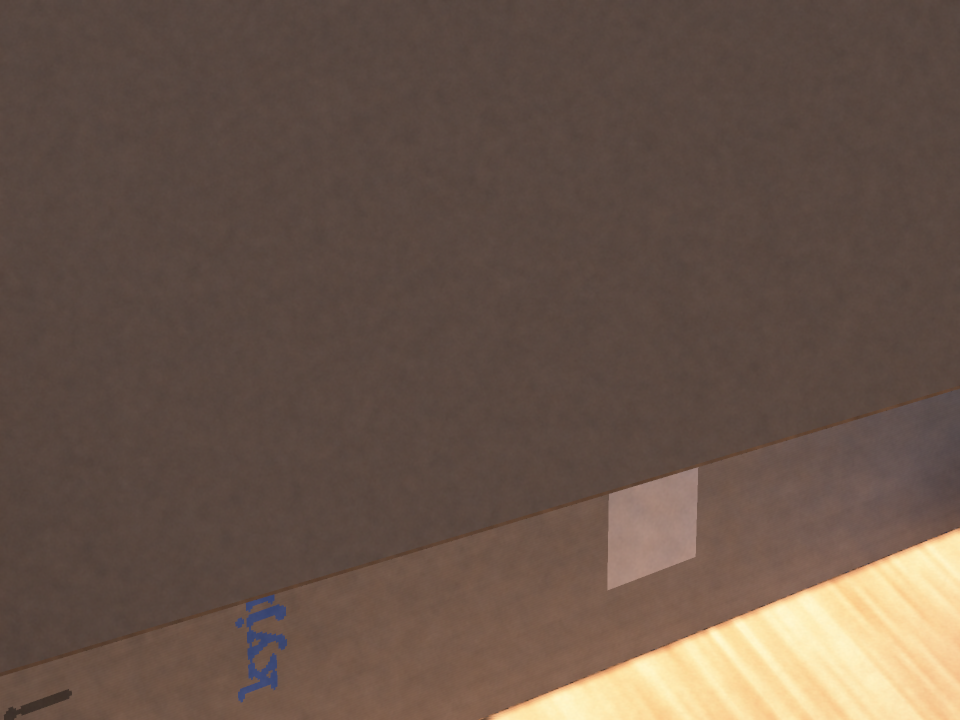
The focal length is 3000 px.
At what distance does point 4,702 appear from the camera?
1.284 ft

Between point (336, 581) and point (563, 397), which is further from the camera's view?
point (336, 581)

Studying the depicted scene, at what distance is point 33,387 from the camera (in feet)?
0.85

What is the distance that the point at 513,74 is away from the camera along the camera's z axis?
0.28 m

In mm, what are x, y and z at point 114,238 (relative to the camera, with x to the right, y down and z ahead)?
(-31, -10, 258)

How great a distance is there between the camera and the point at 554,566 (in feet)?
1.47

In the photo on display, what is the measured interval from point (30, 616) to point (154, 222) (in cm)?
3.7

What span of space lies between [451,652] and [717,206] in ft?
0.52

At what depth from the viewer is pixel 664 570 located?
463mm

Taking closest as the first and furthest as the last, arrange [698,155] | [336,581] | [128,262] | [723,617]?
[128,262] < [698,155] < [336,581] < [723,617]

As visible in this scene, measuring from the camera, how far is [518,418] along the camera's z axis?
0.951 feet

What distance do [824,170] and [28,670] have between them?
5.65 inches

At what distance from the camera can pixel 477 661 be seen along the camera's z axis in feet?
1.46

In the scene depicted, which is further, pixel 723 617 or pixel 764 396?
pixel 723 617

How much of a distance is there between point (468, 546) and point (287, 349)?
6.55 inches

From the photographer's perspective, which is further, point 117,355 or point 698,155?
point 698,155

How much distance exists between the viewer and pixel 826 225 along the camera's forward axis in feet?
1.00

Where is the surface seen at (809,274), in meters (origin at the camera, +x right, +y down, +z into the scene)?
(0.033, -0.009, 0.305)

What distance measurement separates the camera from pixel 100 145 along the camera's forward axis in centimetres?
25.4

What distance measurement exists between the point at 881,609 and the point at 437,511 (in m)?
0.21

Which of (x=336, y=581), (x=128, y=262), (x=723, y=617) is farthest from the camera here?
(x=723, y=617)

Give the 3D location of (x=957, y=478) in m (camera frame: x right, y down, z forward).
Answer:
(0.080, 0.020, 0.501)
